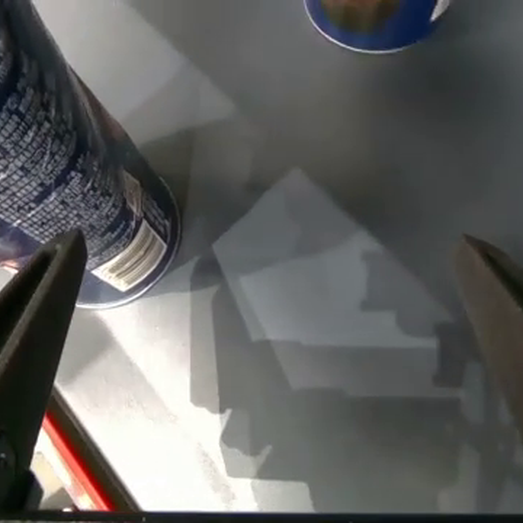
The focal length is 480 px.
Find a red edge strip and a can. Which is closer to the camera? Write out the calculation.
Red edge strip: pixel (70, 458), depth ~ 19.4 cm
Can: pixel (374, 26), depth ~ 21.9 cm
Comparison: 19.4 < 21.9
Closer: red edge strip
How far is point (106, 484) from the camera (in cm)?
19.3
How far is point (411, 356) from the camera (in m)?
0.196
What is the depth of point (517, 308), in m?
0.094
